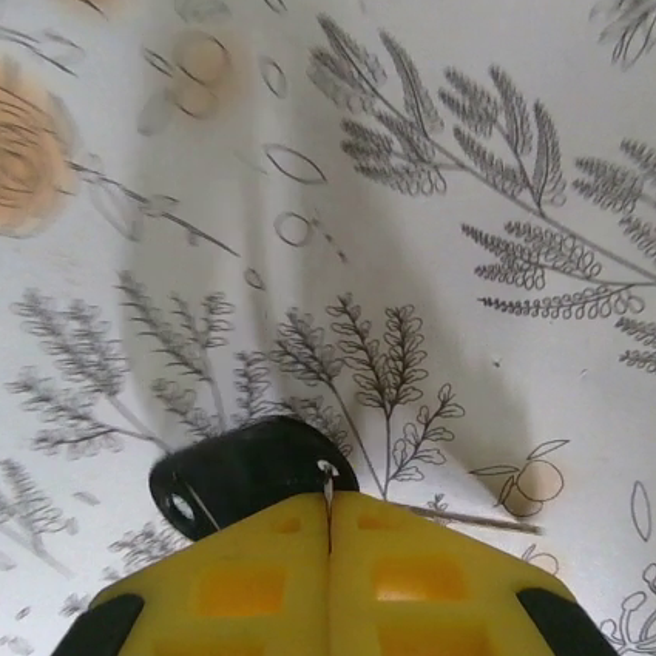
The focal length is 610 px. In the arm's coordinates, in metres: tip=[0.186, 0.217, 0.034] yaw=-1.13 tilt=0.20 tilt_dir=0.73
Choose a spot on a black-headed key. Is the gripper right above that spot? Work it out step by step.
Black-headed key: at (243, 477)
Where the gripper would land: (333, 446)
Gap right in the picture ~ -0.017 m
Gap up in the picture ~ -0.002 m
Picture right, in the arm's axes = (cos(yaw), sin(yaw)) = (cos(-1.13), sin(-1.13)) = (0.427, -0.904)
Picture up, in the arm's axes = (-sin(yaw), cos(yaw)) = (0.904, 0.427)
Move = gap right * picture right + gap up * picture up = -0.017 * (0.427, -0.904) + (-0.002) * (0.904, 0.427) = (-0.009, 0.015) m
Target = tip + move = (0.186, 0.217) + (-0.009, 0.015) = (0.177, 0.232) m
Distance to move = sqrt((-0.009)**2 + 0.015**2) = 0.017 m
Lined up (within 0.02 m)? 0.017 < 0.02, so yes
